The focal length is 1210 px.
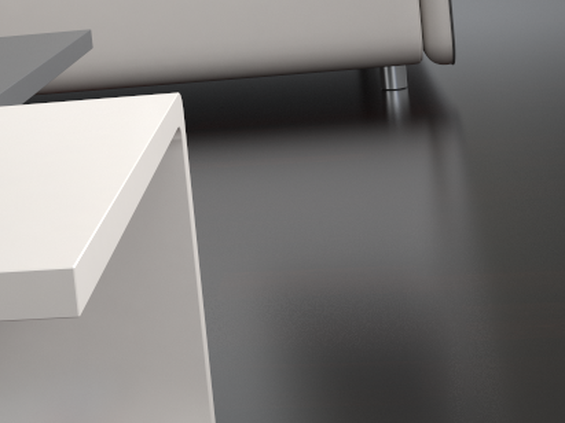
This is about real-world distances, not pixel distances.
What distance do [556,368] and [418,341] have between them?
13 centimetres

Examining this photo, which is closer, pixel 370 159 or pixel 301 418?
pixel 301 418

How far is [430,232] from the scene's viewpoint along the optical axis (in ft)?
4.73

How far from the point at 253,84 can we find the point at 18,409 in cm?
183

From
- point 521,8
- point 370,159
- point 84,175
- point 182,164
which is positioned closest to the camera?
point 84,175

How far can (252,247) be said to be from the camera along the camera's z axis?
1434mm

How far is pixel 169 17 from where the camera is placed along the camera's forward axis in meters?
2.17

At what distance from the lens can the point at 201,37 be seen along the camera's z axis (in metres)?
2.18

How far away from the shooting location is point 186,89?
249 cm

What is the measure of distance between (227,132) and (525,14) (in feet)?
4.45

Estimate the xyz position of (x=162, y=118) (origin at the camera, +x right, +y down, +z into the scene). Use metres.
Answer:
(-0.06, -0.04, 0.58)

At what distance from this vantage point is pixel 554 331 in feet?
3.74

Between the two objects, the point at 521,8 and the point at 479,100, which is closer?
the point at 479,100

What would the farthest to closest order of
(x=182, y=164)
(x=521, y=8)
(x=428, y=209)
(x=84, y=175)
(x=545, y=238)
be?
(x=521, y=8) → (x=428, y=209) → (x=545, y=238) → (x=182, y=164) → (x=84, y=175)

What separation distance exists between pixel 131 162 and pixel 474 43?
2345mm

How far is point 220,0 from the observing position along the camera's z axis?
2.16 metres

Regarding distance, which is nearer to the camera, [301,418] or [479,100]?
[301,418]

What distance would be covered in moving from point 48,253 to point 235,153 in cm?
152

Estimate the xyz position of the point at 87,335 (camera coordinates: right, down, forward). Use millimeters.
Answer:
(-106, 67, 676)

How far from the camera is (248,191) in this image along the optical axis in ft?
5.50

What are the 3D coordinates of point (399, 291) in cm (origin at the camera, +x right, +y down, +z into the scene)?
(11, 8, 126)

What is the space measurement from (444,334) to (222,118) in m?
1.08

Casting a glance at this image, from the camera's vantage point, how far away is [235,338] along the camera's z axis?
1172mm
